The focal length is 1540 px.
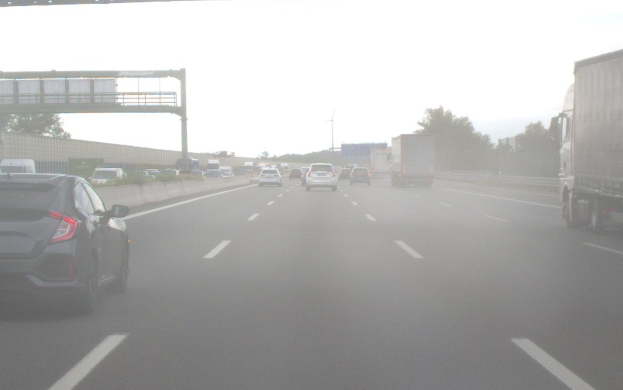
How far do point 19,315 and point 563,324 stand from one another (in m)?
5.28

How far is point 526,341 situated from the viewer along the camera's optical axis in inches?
538

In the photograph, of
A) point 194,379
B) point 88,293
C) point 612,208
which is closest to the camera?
point 194,379

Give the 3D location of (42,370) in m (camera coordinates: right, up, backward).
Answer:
(-1.99, -1.29, -11.37)

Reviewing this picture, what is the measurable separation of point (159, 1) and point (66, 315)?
25.2 meters

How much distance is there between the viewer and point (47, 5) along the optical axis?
37.7m

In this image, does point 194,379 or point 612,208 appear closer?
point 194,379

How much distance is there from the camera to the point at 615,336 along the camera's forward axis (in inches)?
550

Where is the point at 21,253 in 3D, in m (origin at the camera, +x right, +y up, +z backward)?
(-2.48, -0.50, -13.16)

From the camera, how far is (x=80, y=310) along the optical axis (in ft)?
45.6

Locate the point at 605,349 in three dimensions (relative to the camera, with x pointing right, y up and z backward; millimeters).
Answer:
(2499, -1300, -13027)

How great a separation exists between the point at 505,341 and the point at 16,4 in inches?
1034

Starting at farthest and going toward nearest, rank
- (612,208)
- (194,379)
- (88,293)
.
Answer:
(612,208) > (88,293) > (194,379)

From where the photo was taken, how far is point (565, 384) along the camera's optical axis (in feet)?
35.2

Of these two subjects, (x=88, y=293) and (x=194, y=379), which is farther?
(x=88, y=293)

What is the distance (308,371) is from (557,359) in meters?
2.16

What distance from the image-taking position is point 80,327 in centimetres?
1404

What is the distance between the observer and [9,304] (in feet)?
42.9

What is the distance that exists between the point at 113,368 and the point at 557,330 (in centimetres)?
480

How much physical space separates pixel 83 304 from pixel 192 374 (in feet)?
8.66

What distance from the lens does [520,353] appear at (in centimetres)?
1261

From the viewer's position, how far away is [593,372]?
11.5 meters
